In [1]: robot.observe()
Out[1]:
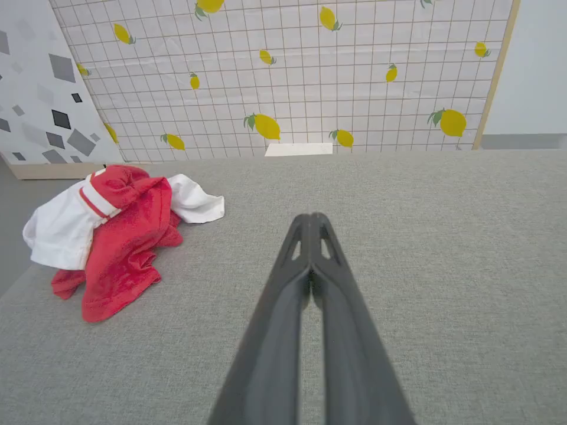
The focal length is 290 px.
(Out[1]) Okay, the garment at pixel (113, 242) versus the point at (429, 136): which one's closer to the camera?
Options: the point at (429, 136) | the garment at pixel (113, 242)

the garment at pixel (113, 242)

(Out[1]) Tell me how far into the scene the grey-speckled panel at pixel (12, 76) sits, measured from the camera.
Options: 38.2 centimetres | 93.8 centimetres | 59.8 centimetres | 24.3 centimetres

93.8 centimetres

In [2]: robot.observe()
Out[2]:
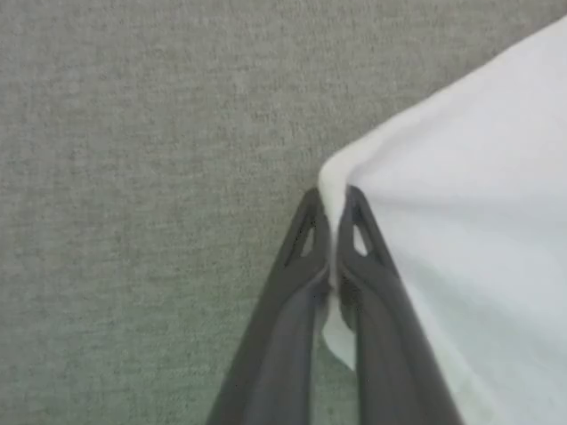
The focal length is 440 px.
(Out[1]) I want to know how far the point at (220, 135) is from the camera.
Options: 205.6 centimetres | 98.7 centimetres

98.7 centimetres

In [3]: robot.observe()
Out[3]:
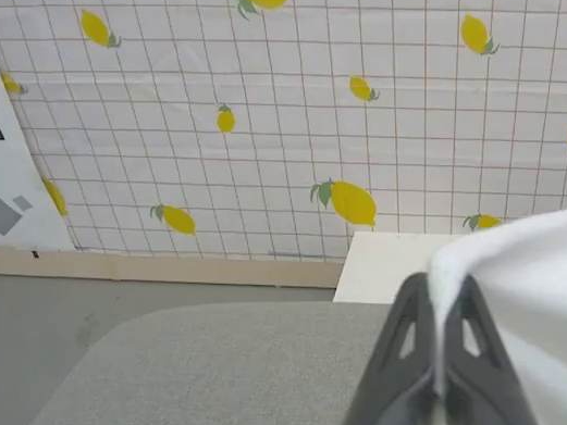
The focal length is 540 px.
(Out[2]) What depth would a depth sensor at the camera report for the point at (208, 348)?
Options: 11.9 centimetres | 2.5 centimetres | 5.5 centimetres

11.9 centimetres

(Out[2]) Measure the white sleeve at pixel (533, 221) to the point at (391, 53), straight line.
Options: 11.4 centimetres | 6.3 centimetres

6.3 centimetres

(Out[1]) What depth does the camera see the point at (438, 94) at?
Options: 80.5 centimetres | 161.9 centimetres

80.5 centimetres

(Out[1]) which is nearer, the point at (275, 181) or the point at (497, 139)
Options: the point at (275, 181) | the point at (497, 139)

the point at (275, 181)

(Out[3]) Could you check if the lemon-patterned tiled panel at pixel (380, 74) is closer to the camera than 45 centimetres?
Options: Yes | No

No

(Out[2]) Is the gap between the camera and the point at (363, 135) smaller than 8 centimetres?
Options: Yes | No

No

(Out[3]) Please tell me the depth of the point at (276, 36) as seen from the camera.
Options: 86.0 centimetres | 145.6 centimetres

86.0 centimetres

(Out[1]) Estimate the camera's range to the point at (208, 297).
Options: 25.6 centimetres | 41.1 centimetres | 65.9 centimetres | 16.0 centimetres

25.6 centimetres

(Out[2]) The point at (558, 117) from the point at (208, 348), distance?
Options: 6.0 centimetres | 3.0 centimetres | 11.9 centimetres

11.9 centimetres

